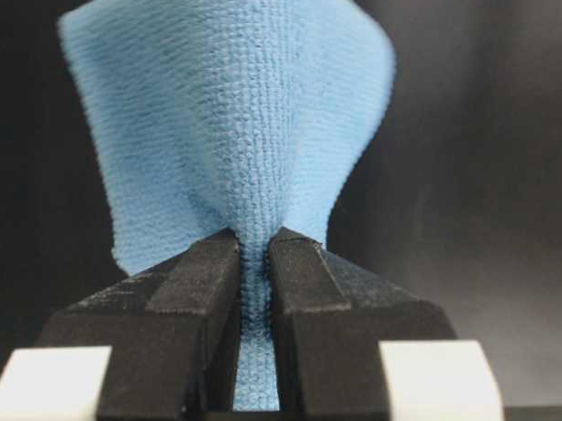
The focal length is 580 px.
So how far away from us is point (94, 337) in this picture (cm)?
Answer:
8.7 centimetres
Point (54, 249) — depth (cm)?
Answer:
28.9 centimetres
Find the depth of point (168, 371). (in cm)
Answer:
8.5 centimetres
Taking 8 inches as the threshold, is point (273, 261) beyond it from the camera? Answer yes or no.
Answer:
no
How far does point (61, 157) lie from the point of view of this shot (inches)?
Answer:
11.1 inches
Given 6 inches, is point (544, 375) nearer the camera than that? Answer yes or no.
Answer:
no
